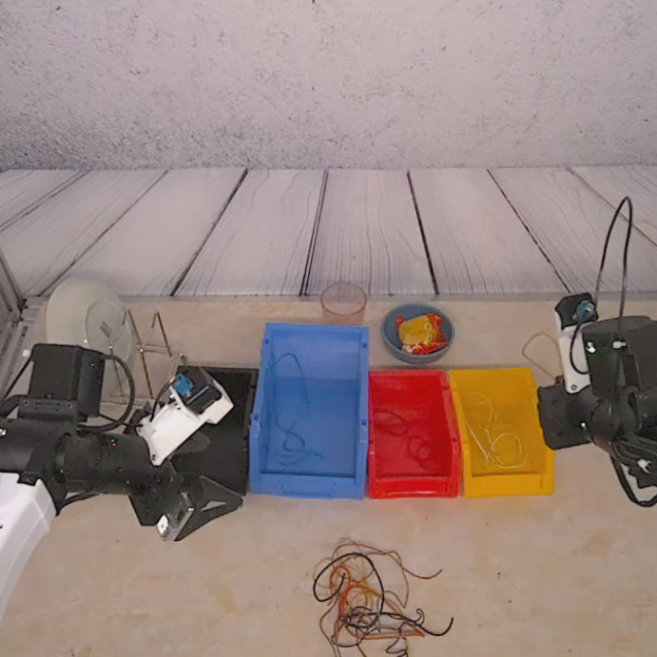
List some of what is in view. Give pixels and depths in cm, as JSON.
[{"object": "blue cable", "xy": [304, 384], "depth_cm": 110.9}, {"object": "tangled cable bundle", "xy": [361, 589], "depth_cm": 88.2}, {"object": "red yellow snack packet", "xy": [424, 335], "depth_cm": 113.6}, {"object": "blue bowl", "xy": [407, 311], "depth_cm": 116.8}, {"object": "pink plastic cup", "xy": [347, 305], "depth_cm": 115.3}, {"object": "red storage bin", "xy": [412, 456], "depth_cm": 103.1}]
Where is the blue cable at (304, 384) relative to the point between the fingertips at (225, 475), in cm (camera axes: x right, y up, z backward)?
7.8, 7.9, -35.6
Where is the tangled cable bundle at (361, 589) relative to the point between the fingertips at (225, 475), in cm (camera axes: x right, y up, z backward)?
15.1, -16.1, -12.9
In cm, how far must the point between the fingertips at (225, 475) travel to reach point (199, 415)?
11.2
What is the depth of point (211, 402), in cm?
66.5
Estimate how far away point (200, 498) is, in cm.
65.5
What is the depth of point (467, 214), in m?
1.14
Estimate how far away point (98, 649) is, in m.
0.86
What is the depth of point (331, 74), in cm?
97.1
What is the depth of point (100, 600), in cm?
89.6
